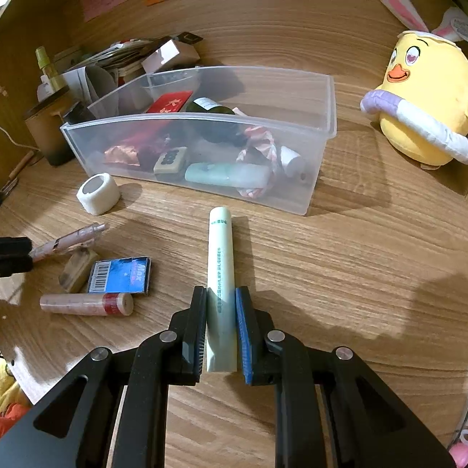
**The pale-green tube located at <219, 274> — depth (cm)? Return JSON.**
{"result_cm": 12.4}

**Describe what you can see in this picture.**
A black gripper is around a slim pale-green tube on a wooden surface, with a clear plastic bin of assorted items behind it, some small items to the left and a yellow chick-like figure with bunny ears to the right.

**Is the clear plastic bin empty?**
No, it has several items in it.

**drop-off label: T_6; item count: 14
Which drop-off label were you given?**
T_6

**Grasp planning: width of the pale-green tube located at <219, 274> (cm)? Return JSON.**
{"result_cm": 1.5}

